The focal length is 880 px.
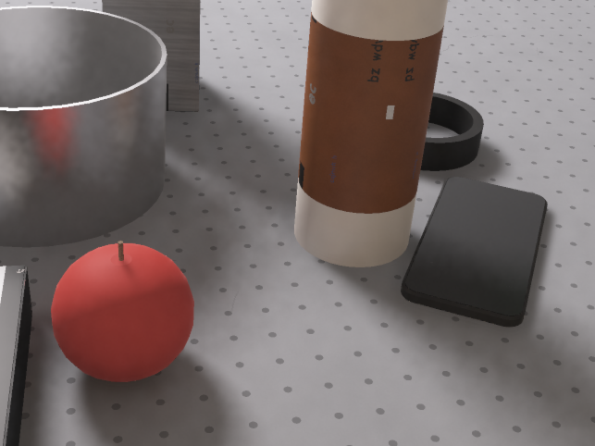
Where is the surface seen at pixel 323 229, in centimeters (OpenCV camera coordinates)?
(1.6, 0.4, 54.4)

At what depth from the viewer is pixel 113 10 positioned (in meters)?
0.665

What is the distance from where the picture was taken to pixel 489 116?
749mm

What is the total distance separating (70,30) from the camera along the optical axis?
64.0 cm

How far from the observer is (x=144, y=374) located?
0.434 metres

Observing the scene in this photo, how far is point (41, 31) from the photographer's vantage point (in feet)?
2.094

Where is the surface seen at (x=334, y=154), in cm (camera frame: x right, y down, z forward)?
(2.2, -4.0, 51.4)

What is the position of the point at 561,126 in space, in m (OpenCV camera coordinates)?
(0.223, -0.082, 0.742)

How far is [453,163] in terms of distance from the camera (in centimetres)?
66.3

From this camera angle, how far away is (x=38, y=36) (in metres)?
0.640

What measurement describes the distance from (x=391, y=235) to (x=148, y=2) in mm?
271

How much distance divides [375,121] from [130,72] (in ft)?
0.730

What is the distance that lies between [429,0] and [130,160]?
0.210m

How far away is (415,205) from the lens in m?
0.618

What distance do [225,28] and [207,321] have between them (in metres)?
0.457

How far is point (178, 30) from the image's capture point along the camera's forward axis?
679 millimetres
